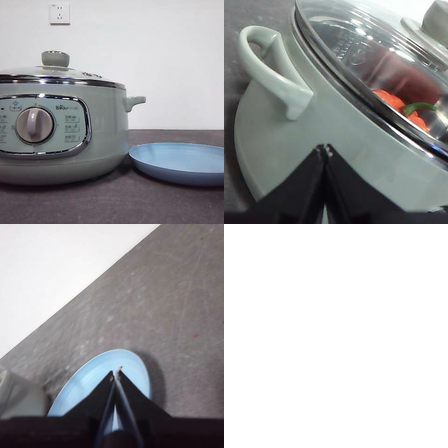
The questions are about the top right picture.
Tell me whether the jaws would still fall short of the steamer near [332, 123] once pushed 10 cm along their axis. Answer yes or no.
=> No
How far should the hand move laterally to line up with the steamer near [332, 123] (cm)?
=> 0.5 cm to the right
